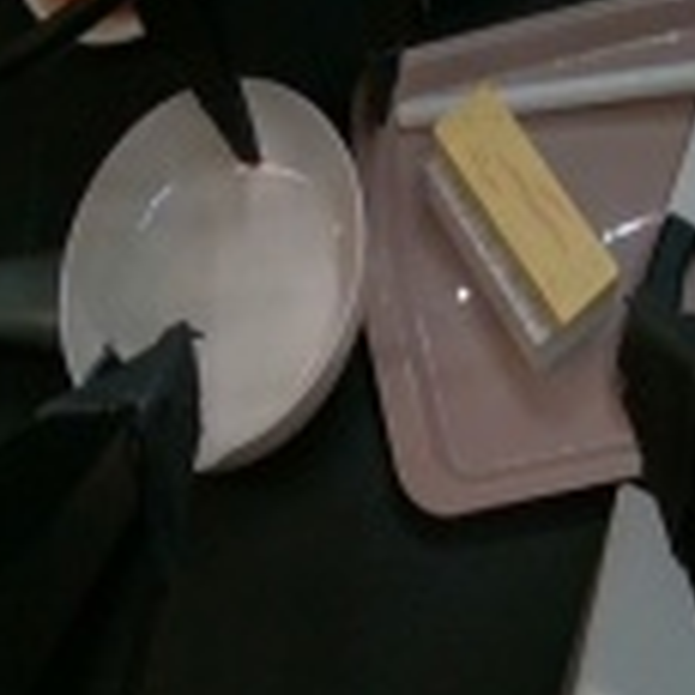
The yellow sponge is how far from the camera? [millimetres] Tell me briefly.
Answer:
Looks like 337 mm.
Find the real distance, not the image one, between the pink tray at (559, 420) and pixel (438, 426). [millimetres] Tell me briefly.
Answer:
~43 mm
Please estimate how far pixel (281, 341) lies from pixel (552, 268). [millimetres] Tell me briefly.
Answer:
About 102 mm, straight-line.
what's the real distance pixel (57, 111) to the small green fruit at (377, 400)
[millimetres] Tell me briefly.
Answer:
I can't answer that: there isn't a small green fruit in the photo.
